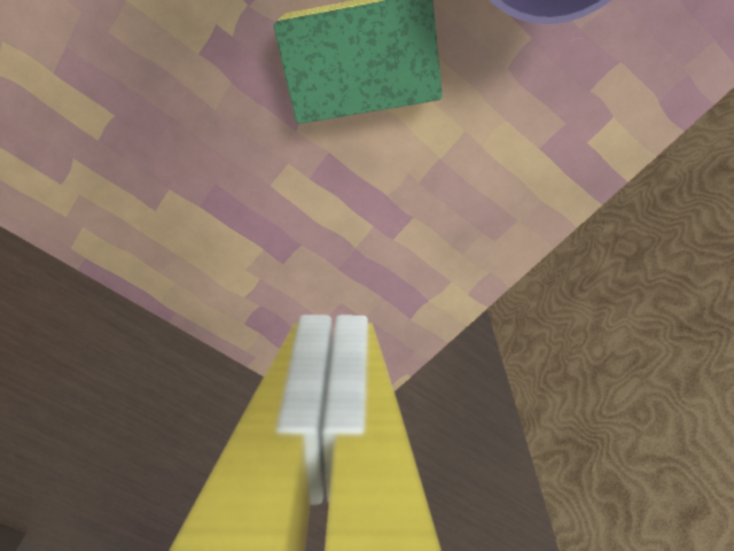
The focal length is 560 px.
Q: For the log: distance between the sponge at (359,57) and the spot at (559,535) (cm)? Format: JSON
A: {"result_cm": 58.6}
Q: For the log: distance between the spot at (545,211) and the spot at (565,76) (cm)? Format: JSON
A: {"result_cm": 9.6}
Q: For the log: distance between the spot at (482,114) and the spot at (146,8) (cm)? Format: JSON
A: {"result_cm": 22.3}
